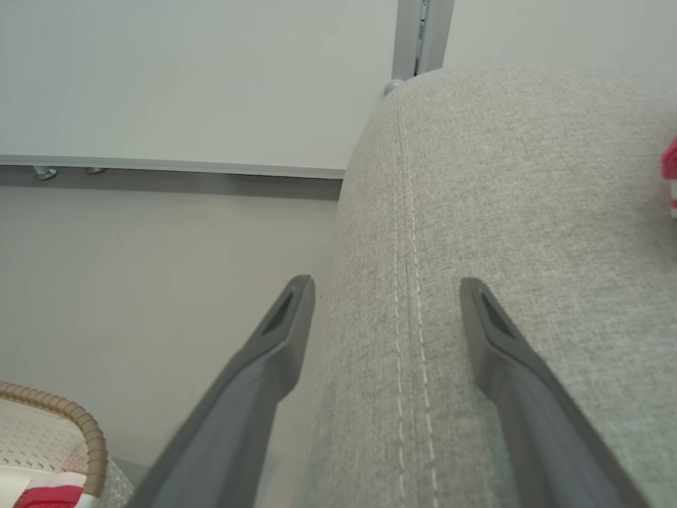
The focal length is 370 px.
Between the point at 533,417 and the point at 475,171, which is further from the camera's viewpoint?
the point at 475,171

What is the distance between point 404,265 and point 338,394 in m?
0.051

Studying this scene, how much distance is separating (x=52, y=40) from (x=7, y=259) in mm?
337

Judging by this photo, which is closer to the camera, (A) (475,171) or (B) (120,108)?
(A) (475,171)

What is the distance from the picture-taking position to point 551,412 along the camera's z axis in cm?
6.3

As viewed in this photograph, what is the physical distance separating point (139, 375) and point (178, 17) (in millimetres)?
472

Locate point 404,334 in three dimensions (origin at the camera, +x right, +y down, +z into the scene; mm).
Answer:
(21, 26, 115)

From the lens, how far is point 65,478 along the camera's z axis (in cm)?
34.4

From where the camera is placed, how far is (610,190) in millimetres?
125

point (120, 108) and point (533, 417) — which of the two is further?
point (120, 108)

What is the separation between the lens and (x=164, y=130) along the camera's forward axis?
628 millimetres

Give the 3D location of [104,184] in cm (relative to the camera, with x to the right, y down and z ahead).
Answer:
(-45.6, -13.6, 75.0)

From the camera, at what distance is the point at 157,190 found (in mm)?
732

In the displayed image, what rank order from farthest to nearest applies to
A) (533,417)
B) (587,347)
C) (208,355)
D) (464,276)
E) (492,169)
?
1. (208,355)
2. (492,169)
3. (464,276)
4. (587,347)
5. (533,417)

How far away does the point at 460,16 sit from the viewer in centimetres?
48.1

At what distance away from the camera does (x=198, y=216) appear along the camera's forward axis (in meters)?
0.677

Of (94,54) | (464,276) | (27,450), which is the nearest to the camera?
(464,276)

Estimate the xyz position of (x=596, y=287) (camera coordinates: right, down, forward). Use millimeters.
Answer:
(74, 10, 98)

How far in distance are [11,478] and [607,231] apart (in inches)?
20.62

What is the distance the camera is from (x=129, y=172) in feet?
2.569

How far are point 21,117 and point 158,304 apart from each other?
410mm

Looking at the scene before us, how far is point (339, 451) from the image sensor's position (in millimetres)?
110

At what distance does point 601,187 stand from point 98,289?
62.1 centimetres
